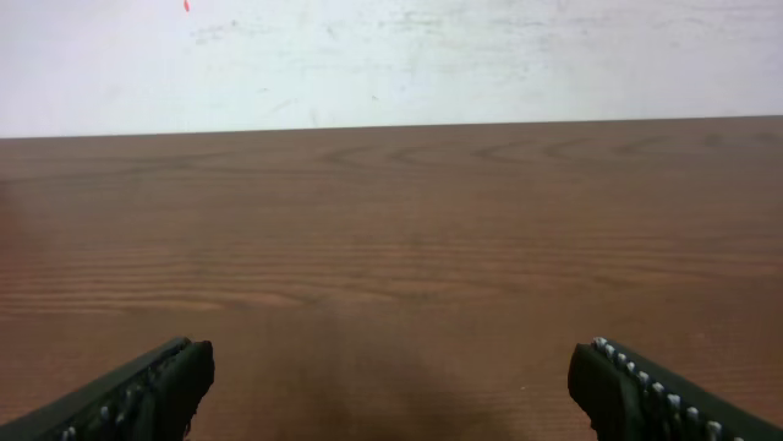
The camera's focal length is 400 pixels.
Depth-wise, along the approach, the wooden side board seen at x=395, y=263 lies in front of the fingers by 22.7 centimetres.
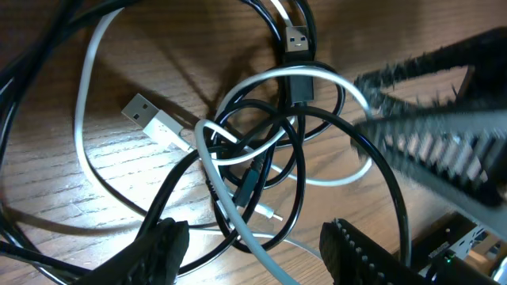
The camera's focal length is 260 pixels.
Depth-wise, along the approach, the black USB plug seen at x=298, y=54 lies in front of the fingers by 8.4 centimetres.
